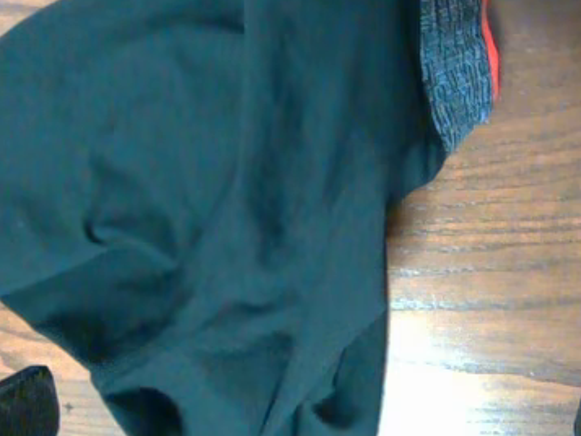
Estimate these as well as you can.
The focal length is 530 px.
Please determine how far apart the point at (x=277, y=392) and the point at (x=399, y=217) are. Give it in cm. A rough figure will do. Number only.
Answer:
11
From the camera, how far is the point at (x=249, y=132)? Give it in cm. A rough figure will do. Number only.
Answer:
24
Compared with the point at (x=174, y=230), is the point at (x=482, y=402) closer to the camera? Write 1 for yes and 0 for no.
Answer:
1
